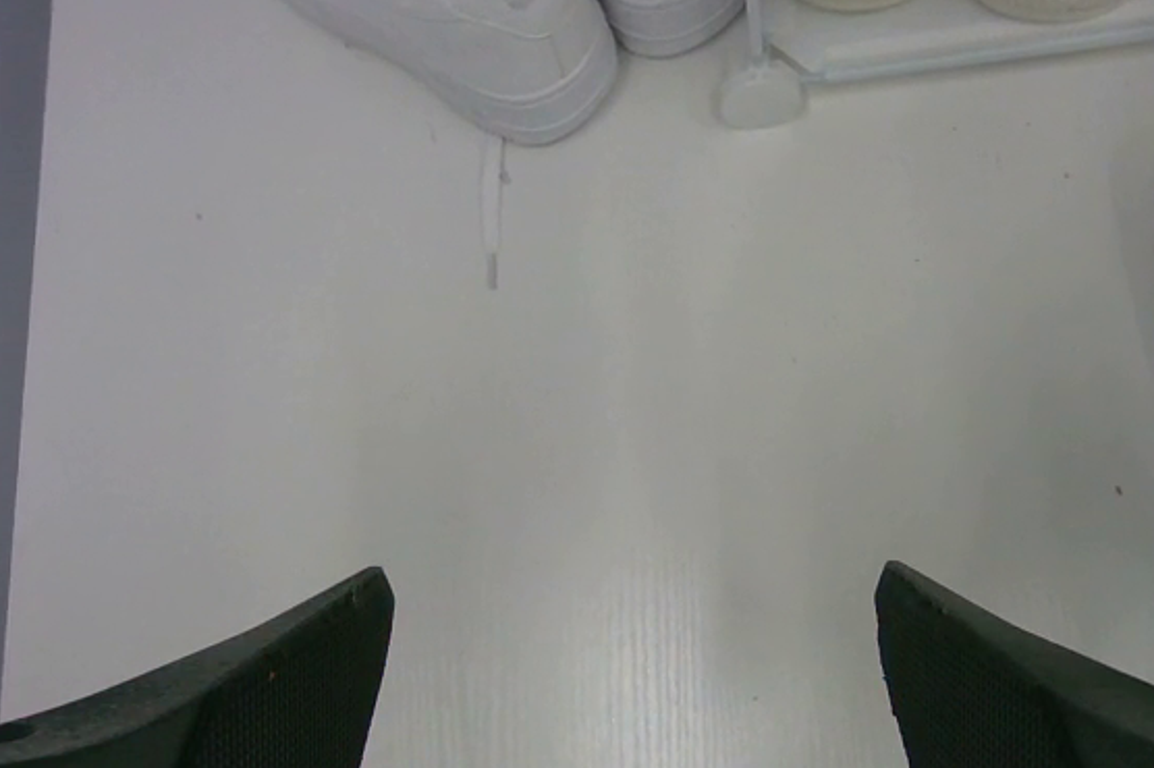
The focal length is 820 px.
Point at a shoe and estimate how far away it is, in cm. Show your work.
Location: (663, 19)
Endpoints: (607, 18), (733, 18)
Apparent size = 733 - 607 = 126 px
Actual size ~ 6.1 cm
Depth = focal length * actual size / apparent size = 820 * 6.1 / 126 = 39.7 cm
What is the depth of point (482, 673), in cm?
36.6
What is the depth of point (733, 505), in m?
0.35
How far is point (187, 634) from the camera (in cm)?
39.7
